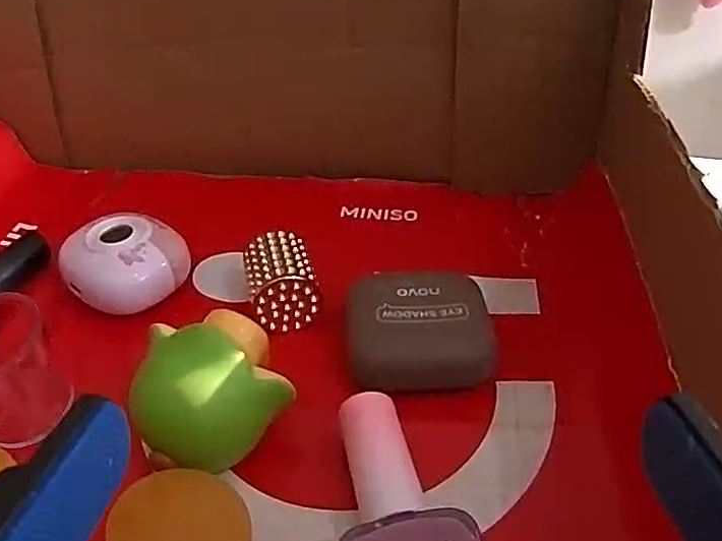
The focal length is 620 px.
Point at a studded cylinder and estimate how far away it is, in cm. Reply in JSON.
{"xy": [283, 279], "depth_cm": 21.4}
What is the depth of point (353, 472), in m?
0.156
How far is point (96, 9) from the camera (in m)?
0.268
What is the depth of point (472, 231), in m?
0.272
